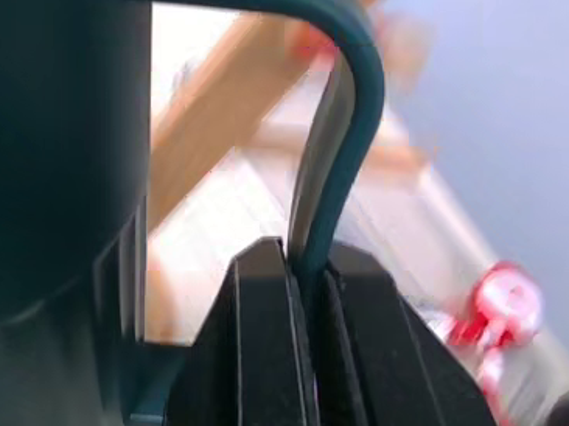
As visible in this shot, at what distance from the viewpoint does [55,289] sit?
0.235ft

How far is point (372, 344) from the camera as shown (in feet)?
0.224

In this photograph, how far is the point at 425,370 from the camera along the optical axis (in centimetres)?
6.6

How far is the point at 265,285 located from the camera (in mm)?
77

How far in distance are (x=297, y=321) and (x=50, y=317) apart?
0.030m

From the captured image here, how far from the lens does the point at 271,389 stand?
0.063m

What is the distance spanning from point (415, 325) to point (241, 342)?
0.066 ft

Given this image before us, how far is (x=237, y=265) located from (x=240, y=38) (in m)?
0.105

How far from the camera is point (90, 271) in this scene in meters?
0.075

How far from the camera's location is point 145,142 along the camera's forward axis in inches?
3.01

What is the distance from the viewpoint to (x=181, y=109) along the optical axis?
18.5 centimetres

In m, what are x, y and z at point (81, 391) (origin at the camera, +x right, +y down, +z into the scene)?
(-0.029, 0.025, 0.085)

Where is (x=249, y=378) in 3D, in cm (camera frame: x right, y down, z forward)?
(-0.4, 1.7, 6.3)

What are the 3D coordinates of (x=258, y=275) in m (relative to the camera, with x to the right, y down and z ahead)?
(-0.003, 0.008, 0.079)

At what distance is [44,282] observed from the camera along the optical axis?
0.070 m
